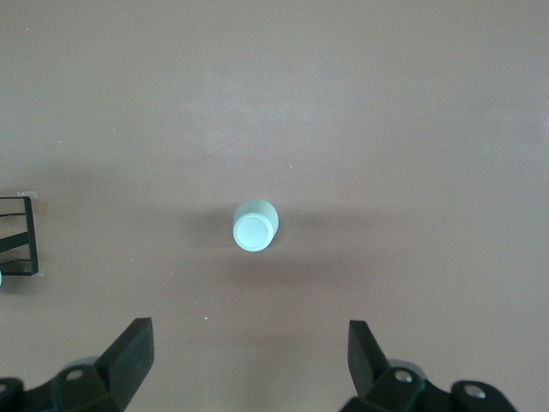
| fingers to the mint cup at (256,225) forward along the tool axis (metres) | 0.30 |
